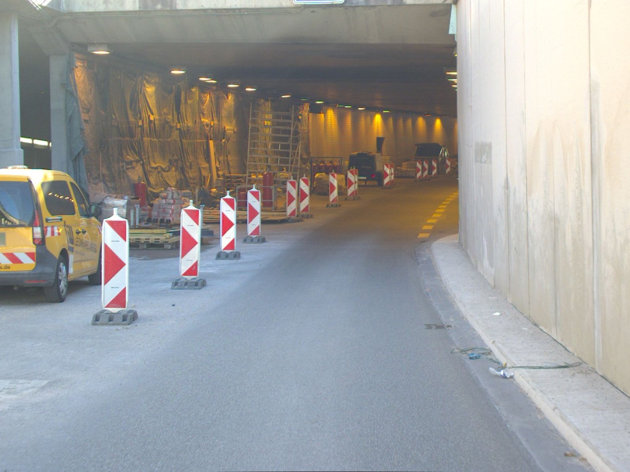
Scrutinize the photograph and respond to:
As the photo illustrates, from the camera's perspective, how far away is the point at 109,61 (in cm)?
3343

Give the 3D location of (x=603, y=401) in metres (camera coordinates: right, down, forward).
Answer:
(2.02, 1.15, 9.47)

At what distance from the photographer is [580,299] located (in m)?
11.9

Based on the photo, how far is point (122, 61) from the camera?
3459 cm

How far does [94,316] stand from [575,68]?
281 inches

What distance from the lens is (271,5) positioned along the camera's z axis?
1124 inches

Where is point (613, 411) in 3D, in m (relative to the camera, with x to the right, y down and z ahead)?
(1.99, 1.16, 8.99)

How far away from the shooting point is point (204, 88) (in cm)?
4570

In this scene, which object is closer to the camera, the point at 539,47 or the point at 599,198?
the point at 599,198

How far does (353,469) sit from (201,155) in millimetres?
37773

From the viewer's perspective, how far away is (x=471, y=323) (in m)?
15.4

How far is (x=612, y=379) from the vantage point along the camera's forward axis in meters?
10.3

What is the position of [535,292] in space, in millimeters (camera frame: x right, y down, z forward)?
(2473, 624, 15136)

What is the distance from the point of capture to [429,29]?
2961cm

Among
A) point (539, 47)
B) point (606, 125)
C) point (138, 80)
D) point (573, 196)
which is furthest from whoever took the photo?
point (138, 80)

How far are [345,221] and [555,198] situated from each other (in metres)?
24.9

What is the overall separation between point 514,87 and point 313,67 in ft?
79.8

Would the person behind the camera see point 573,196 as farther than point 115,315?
No

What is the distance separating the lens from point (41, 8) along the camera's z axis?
27104 millimetres

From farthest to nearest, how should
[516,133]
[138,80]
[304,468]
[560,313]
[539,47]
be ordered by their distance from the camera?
[138,80] → [516,133] → [539,47] → [560,313] → [304,468]

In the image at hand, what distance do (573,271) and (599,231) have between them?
1490mm

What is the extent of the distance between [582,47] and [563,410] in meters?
3.56

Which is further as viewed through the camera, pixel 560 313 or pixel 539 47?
pixel 539 47
